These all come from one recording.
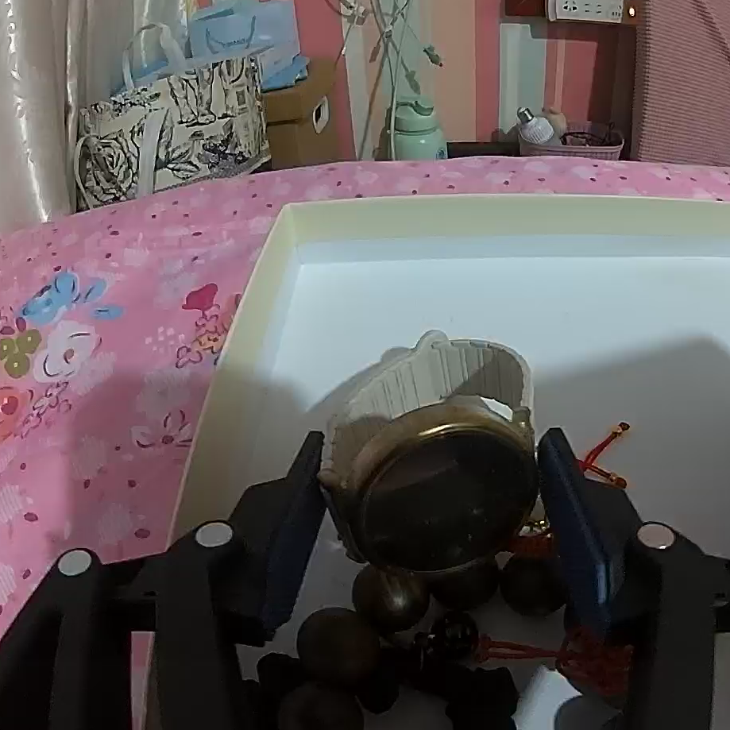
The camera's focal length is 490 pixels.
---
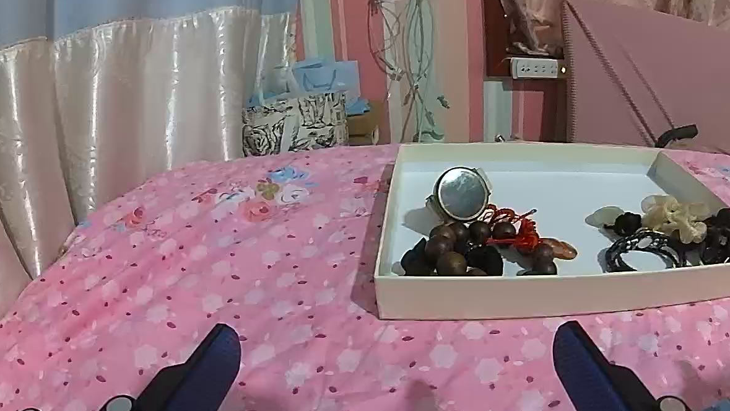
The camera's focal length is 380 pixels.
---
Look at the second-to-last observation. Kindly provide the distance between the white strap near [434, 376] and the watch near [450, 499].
My estimate is 5.6 cm.
